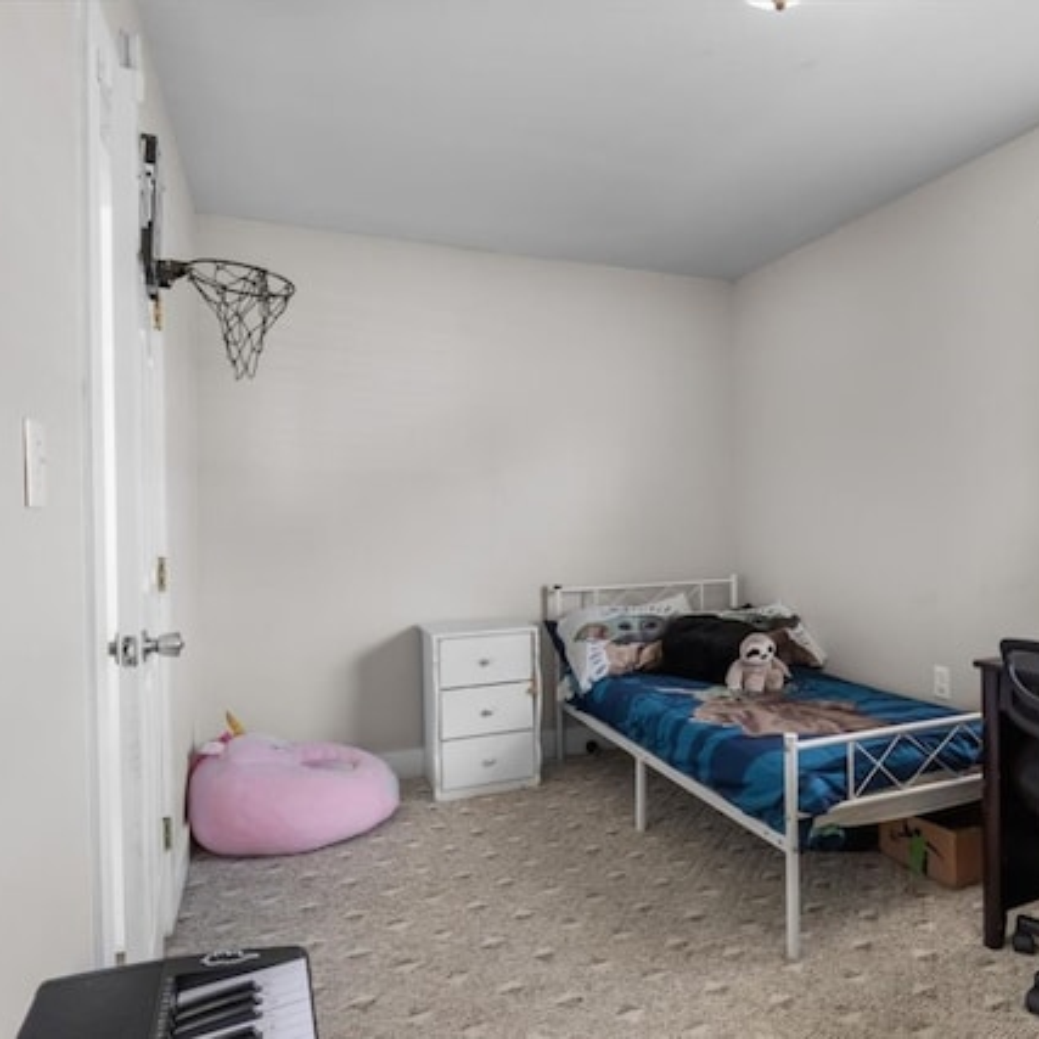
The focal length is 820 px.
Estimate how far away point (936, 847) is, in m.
2.68
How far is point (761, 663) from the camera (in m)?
3.40
